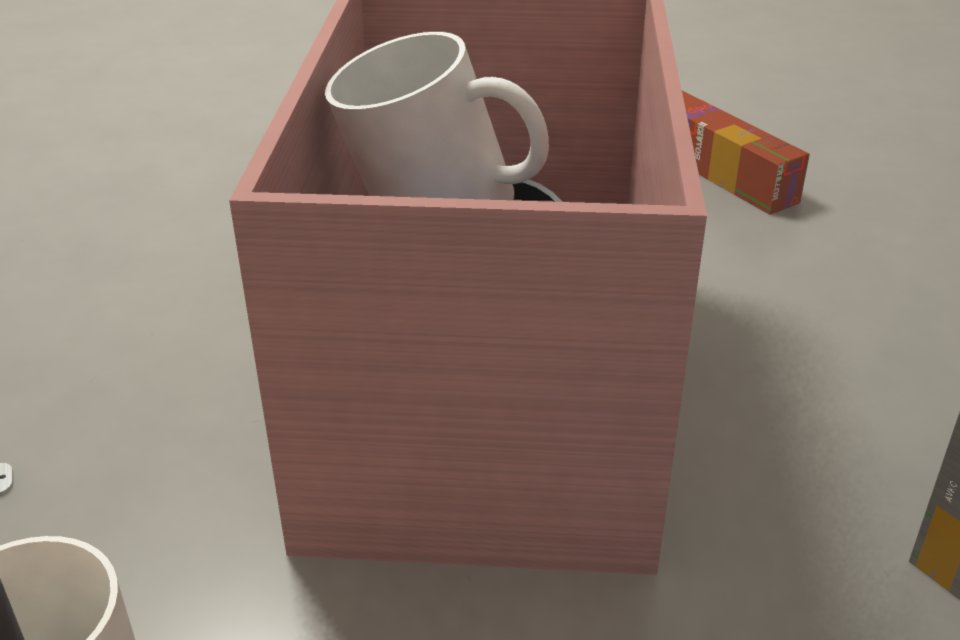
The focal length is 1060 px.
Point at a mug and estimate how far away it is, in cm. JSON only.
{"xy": [429, 121], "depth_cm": 54.8}
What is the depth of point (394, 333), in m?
0.48
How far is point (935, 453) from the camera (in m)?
0.64
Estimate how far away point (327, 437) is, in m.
0.52
